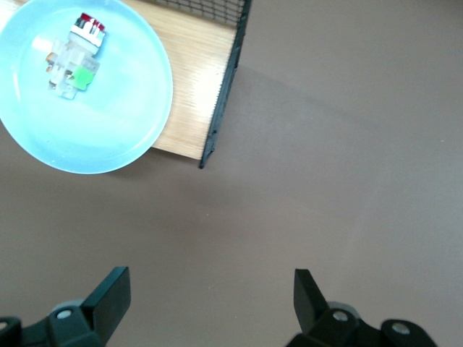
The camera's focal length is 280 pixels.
- Estimate the distance between the camera and the light-blue plate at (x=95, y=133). [cm]
= 31.1
- Does the end effector have to travel left to line up with the light-blue plate? Yes or no?
= yes
- Homework: in the wrist camera image, how far above or below the gripper axis is the light-blue plate? [cm] Count down as positive.
= -8.8
